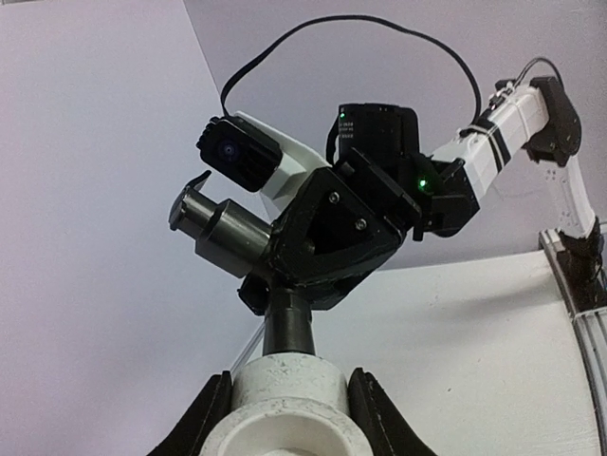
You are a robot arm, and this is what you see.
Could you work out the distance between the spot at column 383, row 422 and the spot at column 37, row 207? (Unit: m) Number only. 0.555
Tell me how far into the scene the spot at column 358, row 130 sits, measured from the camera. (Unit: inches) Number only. 10.0
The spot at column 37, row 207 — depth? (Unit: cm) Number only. 40.2
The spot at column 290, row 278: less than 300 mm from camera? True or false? true
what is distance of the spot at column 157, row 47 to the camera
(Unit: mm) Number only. 652
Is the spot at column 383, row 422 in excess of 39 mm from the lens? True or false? true
